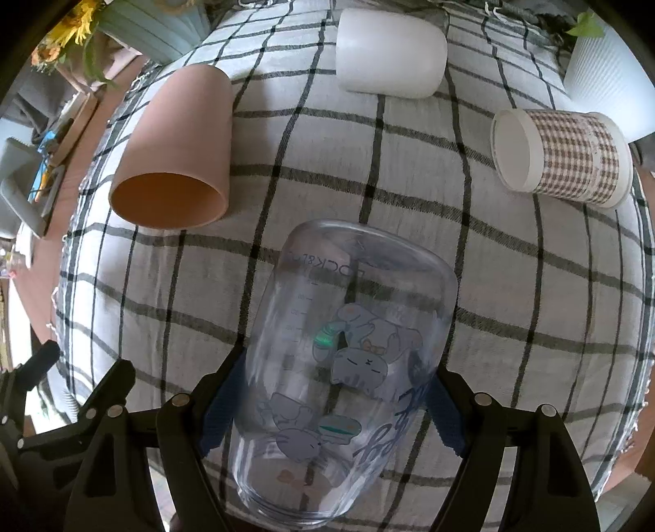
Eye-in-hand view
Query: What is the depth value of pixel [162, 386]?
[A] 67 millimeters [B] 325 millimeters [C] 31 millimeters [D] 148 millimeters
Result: D
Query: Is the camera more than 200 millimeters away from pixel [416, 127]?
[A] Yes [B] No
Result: B
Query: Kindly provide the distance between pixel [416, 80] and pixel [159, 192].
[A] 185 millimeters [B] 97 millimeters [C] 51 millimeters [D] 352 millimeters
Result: A
